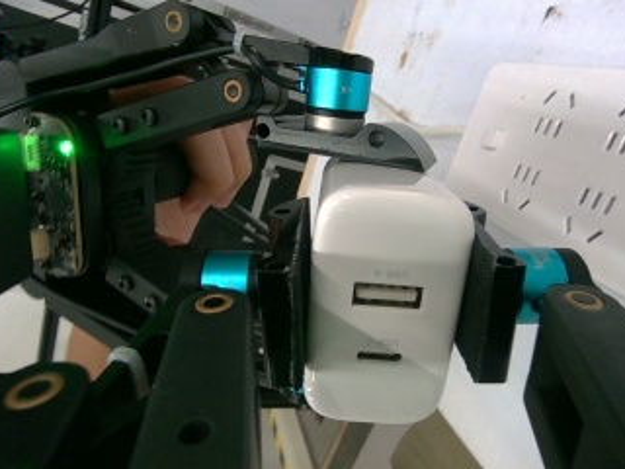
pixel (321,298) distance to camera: 9 centimetres.
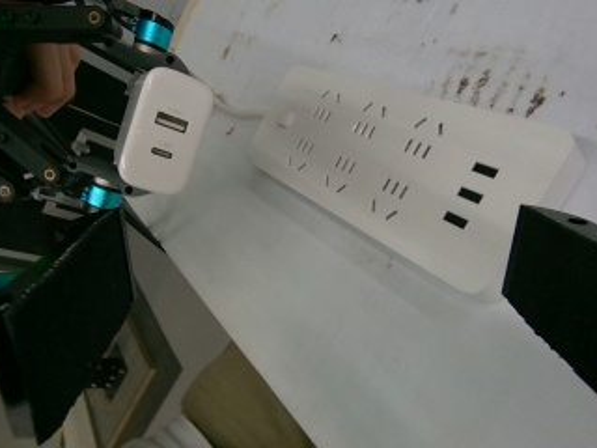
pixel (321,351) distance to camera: 27 centimetres.
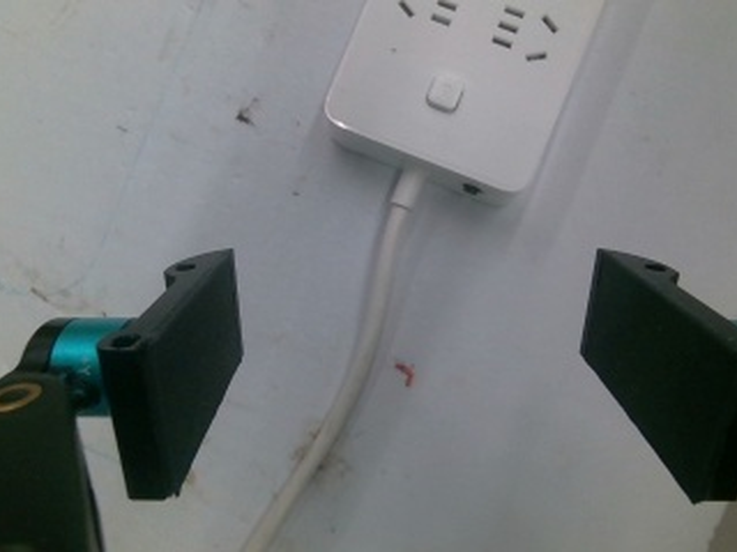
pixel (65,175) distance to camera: 23 centimetres.
